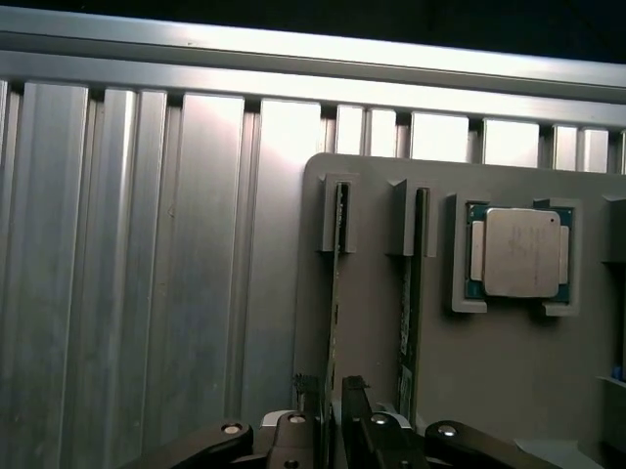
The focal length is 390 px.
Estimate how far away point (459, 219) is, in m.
0.186
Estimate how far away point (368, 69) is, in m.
0.204
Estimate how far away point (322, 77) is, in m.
0.203
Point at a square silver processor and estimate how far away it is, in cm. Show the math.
Position in the image: (522, 236)
Opposite edges: (521, 297), (523, 209)
Size in the image = sqrt((523 - 521)^2 + (297 - 209)^2) = 88 px
Actual size: about 4.2 cm
Distance = focal length * actual size / size in the image = 390 * 4.2 / 88 = 18.6 cm
